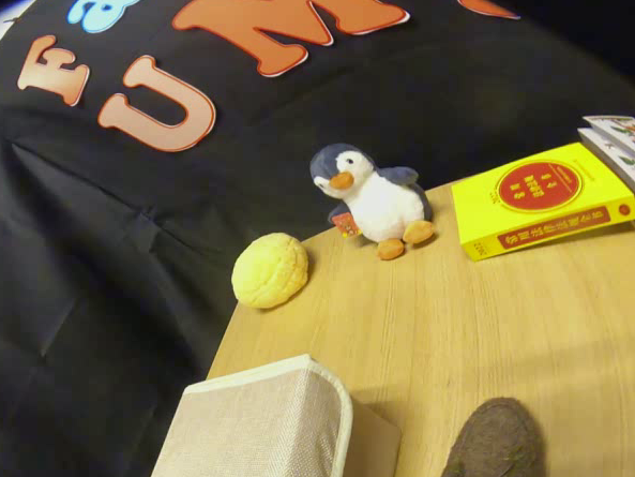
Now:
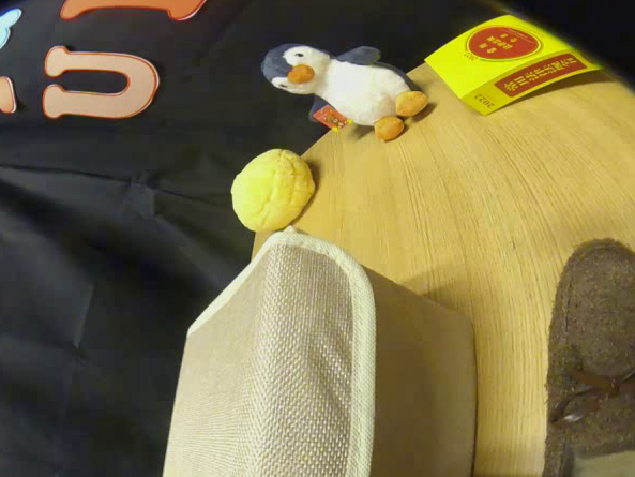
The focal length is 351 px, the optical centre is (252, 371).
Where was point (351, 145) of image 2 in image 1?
[351, 250]
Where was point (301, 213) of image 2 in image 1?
[288, 300]
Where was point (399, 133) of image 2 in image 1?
[397, 256]
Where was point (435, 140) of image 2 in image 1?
[422, 273]
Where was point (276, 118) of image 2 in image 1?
[292, 195]
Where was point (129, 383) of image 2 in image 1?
[76, 401]
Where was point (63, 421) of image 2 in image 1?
[6, 422]
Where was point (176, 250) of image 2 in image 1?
[158, 290]
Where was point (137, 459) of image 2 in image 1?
[64, 474]
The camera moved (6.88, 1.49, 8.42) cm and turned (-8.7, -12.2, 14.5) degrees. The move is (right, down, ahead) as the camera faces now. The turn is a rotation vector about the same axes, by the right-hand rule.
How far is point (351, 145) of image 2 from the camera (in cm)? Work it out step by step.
In image 1: (351, 250)
Lens distortion: too large to triangulate
Depth ≈ 43.1 cm
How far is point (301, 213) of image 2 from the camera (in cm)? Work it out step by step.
In image 1: (288, 300)
Lens distortion: too large to triangulate
Depth ≈ 54.2 cm
